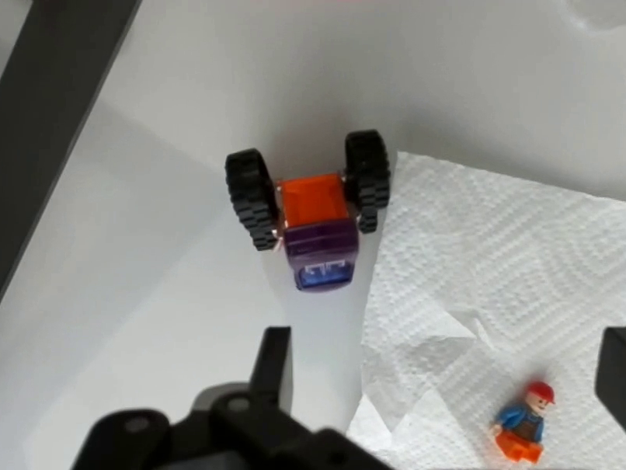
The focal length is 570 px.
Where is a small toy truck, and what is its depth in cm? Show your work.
Pixel: (307, 212)
Endpoints: (245, 227), (387, 203)
Apparent size = sqrt((387 - 245)^2 + (227 - 203)^2) = 144 px
Physical size ≈ 4.9 cm
Depth = focal length * physical size / apparent size = 570 * 4.9 / 144 = 19.4 cm
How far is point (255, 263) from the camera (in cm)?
24.8
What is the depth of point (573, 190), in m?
0.25
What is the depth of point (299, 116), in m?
0.24
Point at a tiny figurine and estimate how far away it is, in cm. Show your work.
Pixel: (518, 428)
Endpoints: (512, 459), (530, 384)
Apparent size = sqrt((530 - 512)^2 + (459 - 384)^2) = 77 px
Physical size ≈ 3.5 cm
Depth = focal length * physical size / apparent size = 570 * 3.5 / 77 = 25.9 cm
